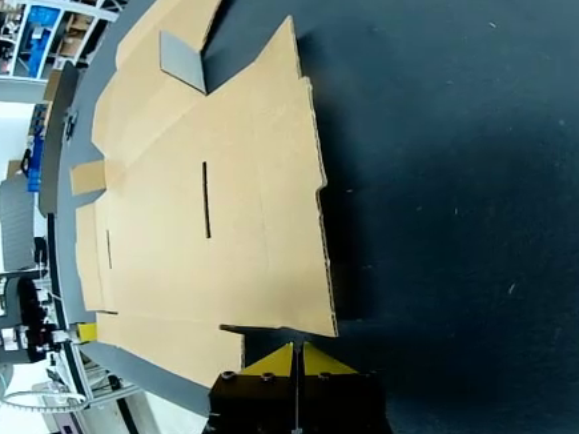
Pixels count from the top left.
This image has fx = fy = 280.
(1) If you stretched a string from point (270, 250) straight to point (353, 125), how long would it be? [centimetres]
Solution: 6.2 cm.
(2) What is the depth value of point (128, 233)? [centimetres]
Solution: 22.6 cm.
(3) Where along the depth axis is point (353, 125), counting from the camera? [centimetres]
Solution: 10.6 cm.
